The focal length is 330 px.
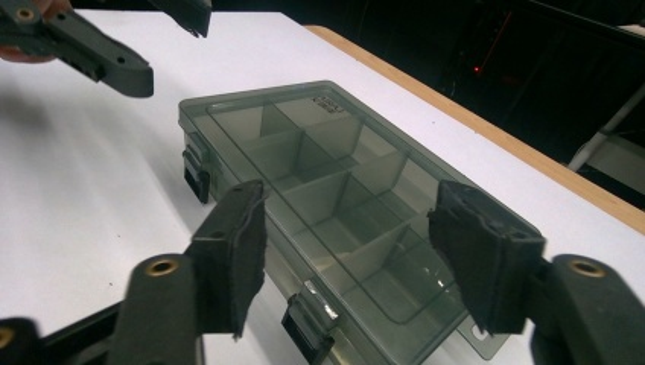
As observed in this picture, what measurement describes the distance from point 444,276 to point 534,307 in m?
0.104

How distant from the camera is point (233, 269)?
0.066 meters

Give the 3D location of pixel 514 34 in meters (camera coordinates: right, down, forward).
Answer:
(0.970, -0.745, 1.648)

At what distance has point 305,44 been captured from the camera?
0.487m

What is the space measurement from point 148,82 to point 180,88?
0.553 feet

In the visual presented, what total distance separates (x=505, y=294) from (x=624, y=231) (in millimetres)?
320

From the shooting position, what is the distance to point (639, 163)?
49.26 inches

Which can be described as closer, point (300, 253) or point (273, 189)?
point (300, 253)

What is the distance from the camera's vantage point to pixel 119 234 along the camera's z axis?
7.23 inches

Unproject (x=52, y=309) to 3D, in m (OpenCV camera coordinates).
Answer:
(-0.121, 0.057, 0.148)

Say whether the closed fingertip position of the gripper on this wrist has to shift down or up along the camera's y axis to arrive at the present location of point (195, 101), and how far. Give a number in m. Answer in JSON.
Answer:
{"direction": "up", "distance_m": 0.060}

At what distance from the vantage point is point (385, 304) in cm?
13.3

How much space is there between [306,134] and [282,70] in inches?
8.08

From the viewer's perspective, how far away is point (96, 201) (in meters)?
0.197

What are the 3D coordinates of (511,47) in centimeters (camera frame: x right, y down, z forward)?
(97.4, -69.0, 168.1)

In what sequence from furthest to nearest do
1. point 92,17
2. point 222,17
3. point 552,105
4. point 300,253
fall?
1. point 552,105
2. point 222,17
3. point 92,17
4. point 300,253

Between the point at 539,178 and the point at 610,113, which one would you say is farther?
the point at 610,113

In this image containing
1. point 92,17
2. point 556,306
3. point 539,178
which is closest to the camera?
point 556,306

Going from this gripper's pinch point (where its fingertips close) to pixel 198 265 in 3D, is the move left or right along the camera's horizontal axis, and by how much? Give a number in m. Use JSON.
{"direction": "left", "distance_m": 0.033}

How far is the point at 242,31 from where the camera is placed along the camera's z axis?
1.558 ft

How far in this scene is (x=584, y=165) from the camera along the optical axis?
4.555ft

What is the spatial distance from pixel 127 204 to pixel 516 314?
207 millimetres

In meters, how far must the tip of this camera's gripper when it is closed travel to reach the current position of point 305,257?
0.043

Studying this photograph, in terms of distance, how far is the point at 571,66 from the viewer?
1.523m

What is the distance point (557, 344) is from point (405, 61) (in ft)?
4.999

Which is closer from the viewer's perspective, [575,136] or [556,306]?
[556,306]

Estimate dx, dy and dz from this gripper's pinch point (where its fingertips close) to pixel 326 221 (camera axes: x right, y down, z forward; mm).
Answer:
(-6, 20, 111)
